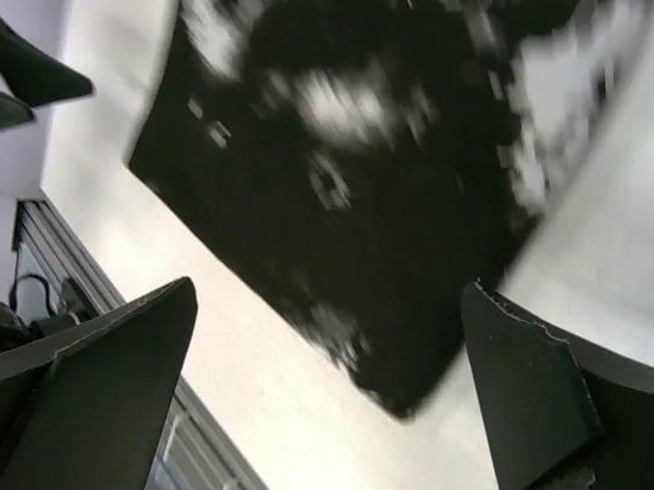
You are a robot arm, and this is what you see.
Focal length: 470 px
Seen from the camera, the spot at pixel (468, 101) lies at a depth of 23.3 centimeters.
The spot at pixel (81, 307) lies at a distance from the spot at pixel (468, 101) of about 59.2 centimeters.
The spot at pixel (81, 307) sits 63.9 centimeters from the camera.
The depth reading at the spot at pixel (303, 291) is 31.8 centimeters.
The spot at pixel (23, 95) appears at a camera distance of 41.9 centimeters.
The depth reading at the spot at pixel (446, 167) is 24.3 centimeters.
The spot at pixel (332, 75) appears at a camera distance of 28.7 centimeters.
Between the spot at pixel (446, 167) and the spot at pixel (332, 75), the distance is 9.7 centimeters.
